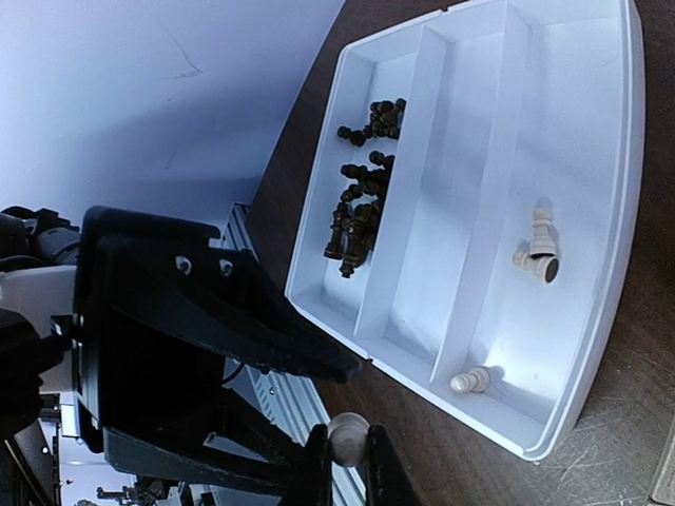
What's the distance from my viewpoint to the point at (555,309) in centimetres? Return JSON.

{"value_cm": 17.8}

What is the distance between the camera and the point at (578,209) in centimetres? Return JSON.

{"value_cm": 17.3}

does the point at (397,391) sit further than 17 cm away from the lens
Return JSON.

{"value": true}

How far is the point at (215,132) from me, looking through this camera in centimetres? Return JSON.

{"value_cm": 53.2}

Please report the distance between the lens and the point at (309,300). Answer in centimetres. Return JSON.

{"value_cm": 35.2}

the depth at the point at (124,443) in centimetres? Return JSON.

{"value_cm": 9.5}

